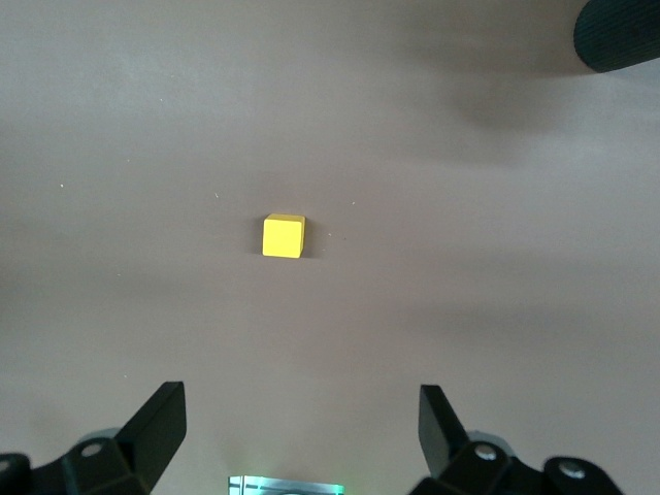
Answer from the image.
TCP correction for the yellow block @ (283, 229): Left 5.0 centimetres, up 4.4 centimetres.
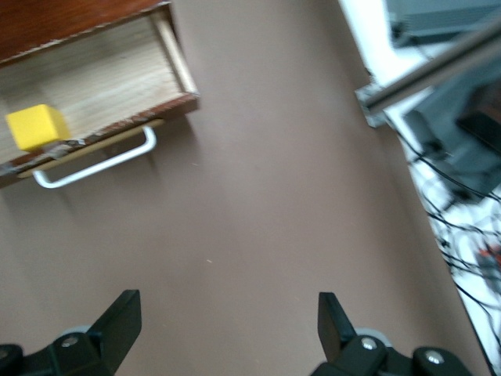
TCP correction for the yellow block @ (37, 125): Left 27.0 centimetres, up 11.6 centimetres.
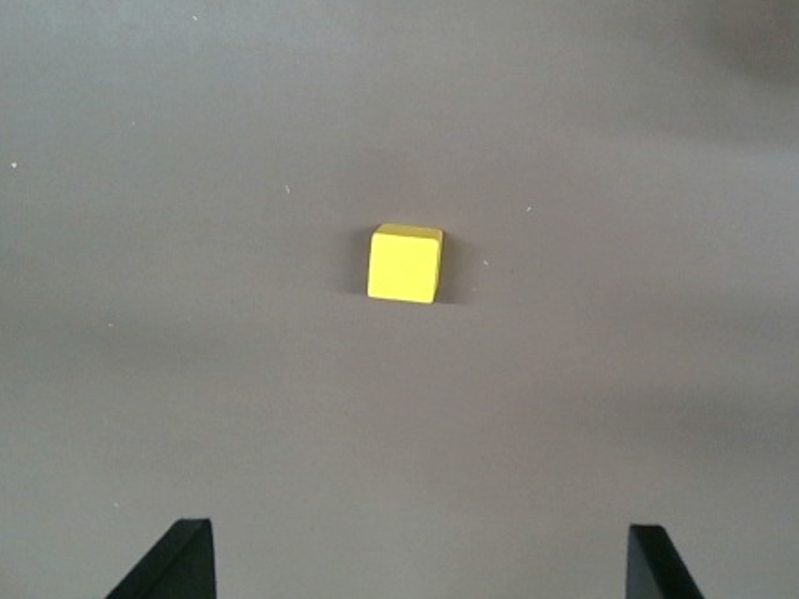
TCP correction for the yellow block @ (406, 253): Left 3.5 centimetres, up 4.1 centimetres.
